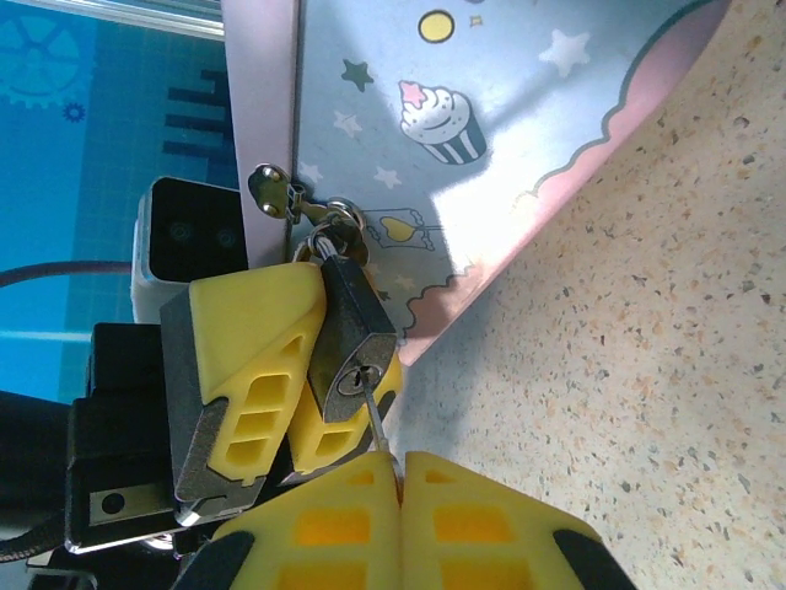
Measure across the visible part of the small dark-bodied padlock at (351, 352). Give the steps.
Physical span: about 4.0 cm
Opposite edges: (350, 416), (354, 260)
Span in the image = sqrt((354 - 350)^2 + (416 - 260)^2) = 156 px
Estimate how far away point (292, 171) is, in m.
0.117
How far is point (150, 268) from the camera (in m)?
0.181
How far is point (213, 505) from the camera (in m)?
0.139
